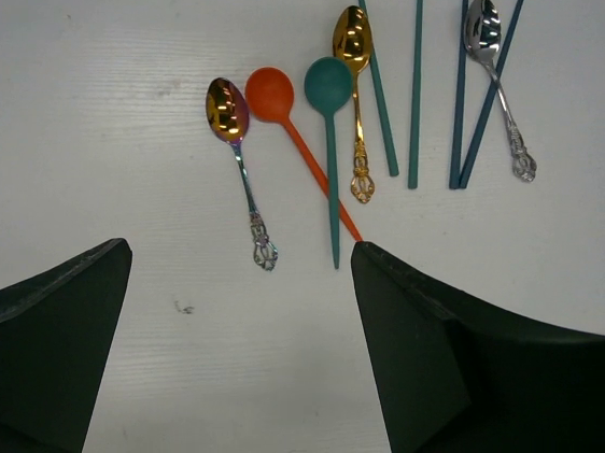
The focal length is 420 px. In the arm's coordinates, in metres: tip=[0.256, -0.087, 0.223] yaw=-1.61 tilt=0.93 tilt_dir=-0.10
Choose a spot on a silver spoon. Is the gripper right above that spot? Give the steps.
Silver spoon: pixel (483, 28)
Spot straight below the gripper: (232, 233)
Offset right in the image ≈ 0.210 m
Offset up in the image ≈ 0.172 m
Image right, in the arm's axes = (cos(yaw), sin(yaw)) = (cos(-1.61), sin(-1.61)) = (-0.039, -0.999)
Image up, in the arm's axes = (-sin(yaw), cos(yaw)) = (0.999, -0.039)
Move = offset right * image right + offset up * image up = 0.210 * (-0.039, -0.999) + 0.172 * (0.999, -0.039) = (0.164, -0.216) m
New position = tip + move = (0.256, -0.087) + (0.164, -0.216) = (0.420, -0.303) m
Distance to move = sqrt(0.164^2 + (-0.216)^2) = 0.271 m
Lined up (within 0.02 m)? 0.271 >= 0.02, so no
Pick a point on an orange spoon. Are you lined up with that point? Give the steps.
Orange spoon: pixel (272, 98)
Spot straight below the gripper: (232, 233)
Offset right in the image ≈ 0.033 m
Offset up in the image ≈ 0.110 m
Image right, in the arm's axes = (cos(yaw), sin(yaw)) = (cos(-1.61), sin(-1.61)) = (-0.039, -0.999)
Image up, in the arm's axes = (-sin(yaw), cos(yaw)) = (0.999, -0.039)
Move = offset right * image right + offset up * image up = 0.033 * (-0.039, -0.999) + 0.110 * (0.999, -0.039) = (0.109, -0.037) m
New position = tip + move = (0.256, -0.087) + (0.109, -0.037) = (0.365, -0.124) m
Distance to move = sqrt(0.109^2 + (-0.037)^2) = 0.115 m
Lined up (within 0.02 m)? 0.115 >= 0.02, so no
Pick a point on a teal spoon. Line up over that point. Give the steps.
Teal spoon: pixel (329, 87)
Spot straight below the gripper: (232, 233)
Offset right in the image ≈ 0.080 m
Offset up in the image ≈ 0.121 m
Image right, in the arm's axes = (cos(yaw), sin(yaw)) = (cos(-1.61), sin(-1.61)) = (-0.039, -0.999)
Image up, in the arm's axes = (-sin(yaw), cos(yaw)) = (0.999, -0.039)
Move = offset right * image right + offset up * image up = 0.080 * (-0.039, -0.999) + 0.121 * (0.999, -0.039) = (0.118, -0.085) m
New position = tip + move = (0.256, -0.087) + (0.118, -0.085) = (0.374, -0.172) m
Distance to move = sqrt(0.118^2 + (-0.085)^2) = 0.145 m
Lined up to begin with (within 0.02 m)? 0.145 >= 0.02, so no
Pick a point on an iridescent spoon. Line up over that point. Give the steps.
Iridescent spoon: pixel (228, 115)
Spot straight below the gripper: (232, 233)
Offset right in the image ≈ -0.004 m
Offset up in the image ≈ 0.095 m
Image right, in the arm's axes = (cos(yaw), sin(yaw)) = (cos(-1.61), sin(-1.61)) = (-0.039, -0.999)
Image up, in the arm's axes = (-sin(yaw), cos(yaw)) = (0.999, -0.039)
Move = offset right * image right + offset up * image up = -0.004 * (-0.039, -0.999) + 0.095 * (0.999, -0.039) = (0.095, 0.000) m
New position = tip + move = (0.256, -0.087) + (0.095, 0.000) = (0.351, -0.087) m
Distance to move = sqrt(0.095^2 + 0.000^2) = 0.095 m
Lined up to begin with (within 0.02 m)? 0.095 >= 0.02, so no
